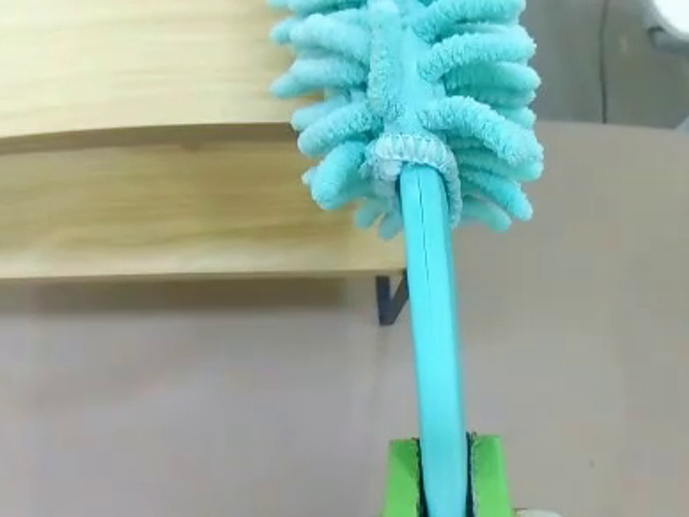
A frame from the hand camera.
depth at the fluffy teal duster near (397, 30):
5.5 in
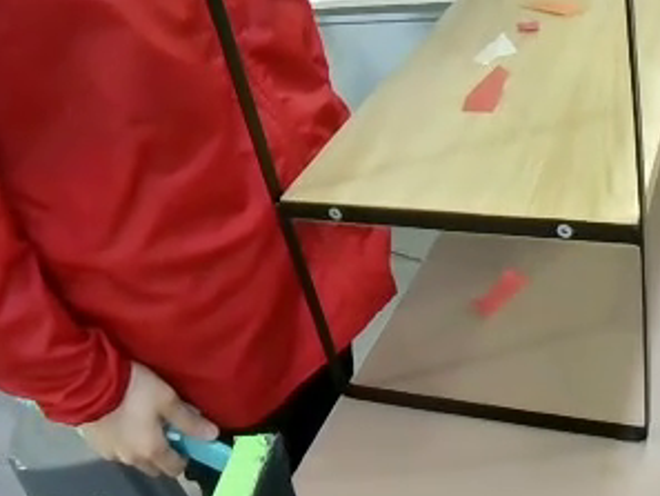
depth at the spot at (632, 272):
22.2 in
